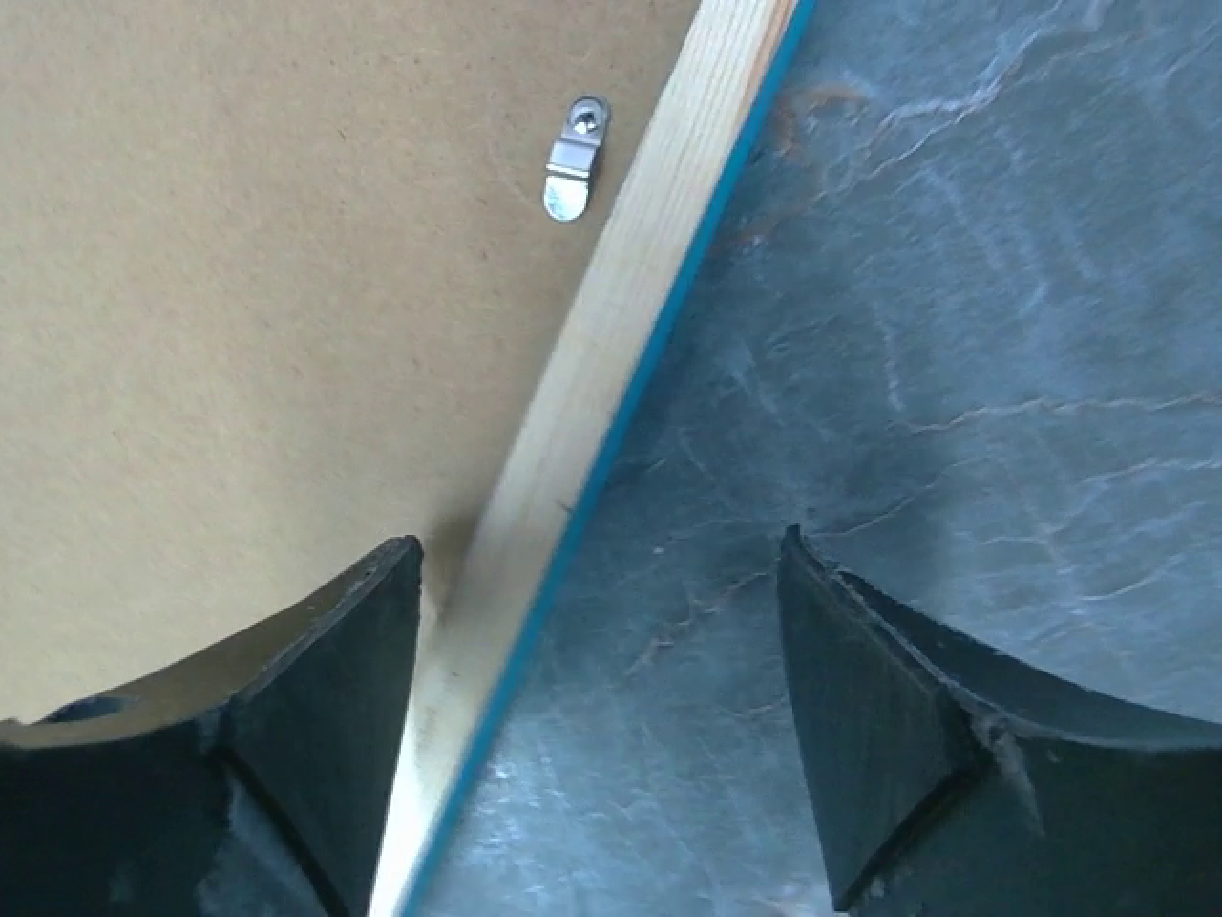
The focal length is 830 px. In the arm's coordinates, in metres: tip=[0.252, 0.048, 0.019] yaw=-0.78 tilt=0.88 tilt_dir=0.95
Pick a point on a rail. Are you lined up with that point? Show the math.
Rail: at (642, 249)
Where the gripper would land, going straight down: (611, 545)
Gap right in the picture ~ 0.007 m
Gap up in the picture ~ 0.056 m
Picture right, in the arm's axes = (cos(yaw), sin(yaw)) = (cos(-0.78), sin(-0.78)) = (0.711, -0.703)
Picture up, in the arm's axes = (-sin(yaw), cos(yaw)) = (0.703, 0.711)
Move = gap right * picture right + gap up * picture up = 0.007 * (0.711, -0.703) + 0.056 * (0.703, 0.711) = (0.044, 0.035) m
Target = tip + move = (0.252, 0.048) + (0.044, 0.035) = (0.296, 0.083) m
Length of the move = sqrt(0.044**2 + 0.035**2) = 0.056 m
Lined up (within 0.02 m)? 0.056 >= 0.02, so no
